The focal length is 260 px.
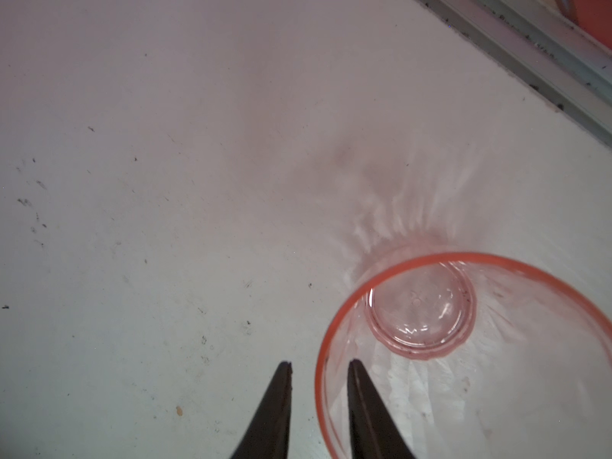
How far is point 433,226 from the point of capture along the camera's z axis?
0.488ft

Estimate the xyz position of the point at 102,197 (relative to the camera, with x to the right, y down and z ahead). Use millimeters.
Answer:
(-168, -25, 219)

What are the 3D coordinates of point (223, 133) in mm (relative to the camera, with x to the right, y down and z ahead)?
(-58, -63, 184)

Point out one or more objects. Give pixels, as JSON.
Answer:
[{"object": "clear pink plastic tumbler", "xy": [479, 358]}]

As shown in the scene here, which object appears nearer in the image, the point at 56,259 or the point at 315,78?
the point at 315,78

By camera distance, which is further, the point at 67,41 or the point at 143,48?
the point at 67,41

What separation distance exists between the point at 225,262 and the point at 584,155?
0.22m

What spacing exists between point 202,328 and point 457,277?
0.18m

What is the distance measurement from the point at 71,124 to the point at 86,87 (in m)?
0.03

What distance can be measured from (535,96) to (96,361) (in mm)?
366

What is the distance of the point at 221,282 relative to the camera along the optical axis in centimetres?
19.3

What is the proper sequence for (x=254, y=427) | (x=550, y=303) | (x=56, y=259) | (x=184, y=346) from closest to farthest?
(x=254, y=427), (x=550, y=303), (x=184, y=346), (x=56, y=259)

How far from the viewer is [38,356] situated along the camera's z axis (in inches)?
10.00

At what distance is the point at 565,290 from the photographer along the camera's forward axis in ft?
0.43

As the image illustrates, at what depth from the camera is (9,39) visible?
236 mm

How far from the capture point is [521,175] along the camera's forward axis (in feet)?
0.44

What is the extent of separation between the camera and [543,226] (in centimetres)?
13.4

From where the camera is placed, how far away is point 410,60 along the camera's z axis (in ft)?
0.48
